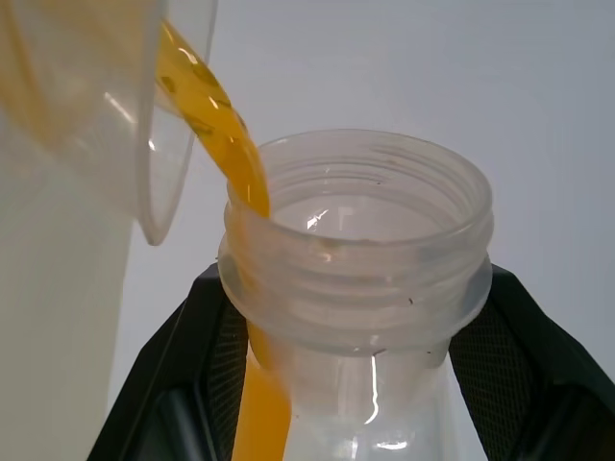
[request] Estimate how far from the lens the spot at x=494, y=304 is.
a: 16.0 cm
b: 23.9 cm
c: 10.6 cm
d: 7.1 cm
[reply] d: 7.1 cm
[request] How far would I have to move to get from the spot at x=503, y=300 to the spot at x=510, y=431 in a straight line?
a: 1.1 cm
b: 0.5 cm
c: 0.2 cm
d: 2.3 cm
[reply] d: 2.3 cm
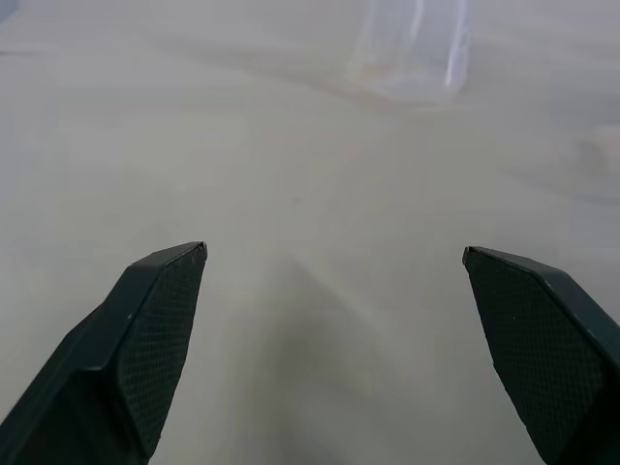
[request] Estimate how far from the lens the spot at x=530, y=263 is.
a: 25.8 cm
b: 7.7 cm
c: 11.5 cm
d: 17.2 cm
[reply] b: 7.7 cm
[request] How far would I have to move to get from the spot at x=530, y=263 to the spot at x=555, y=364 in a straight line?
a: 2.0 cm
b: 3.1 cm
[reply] a: 2.0 cm
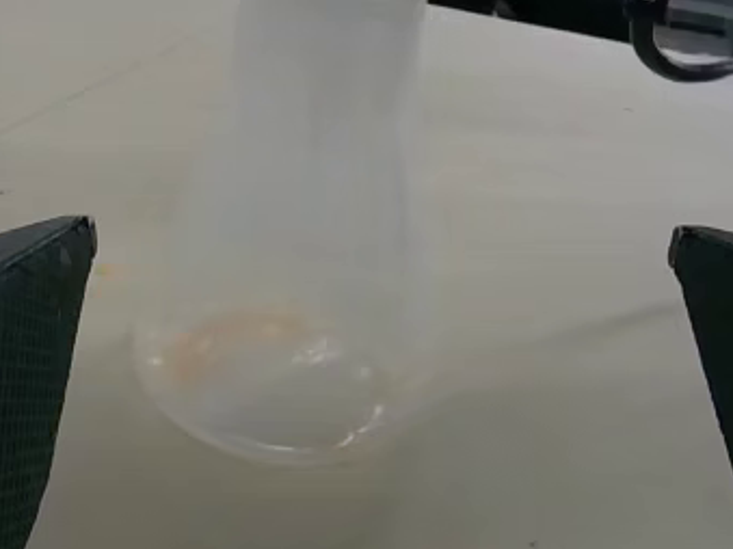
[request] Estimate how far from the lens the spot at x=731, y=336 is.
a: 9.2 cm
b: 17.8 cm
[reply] a: 9.2 cm
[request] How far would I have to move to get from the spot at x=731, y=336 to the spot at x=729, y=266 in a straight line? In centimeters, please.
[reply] 0.7 cm.
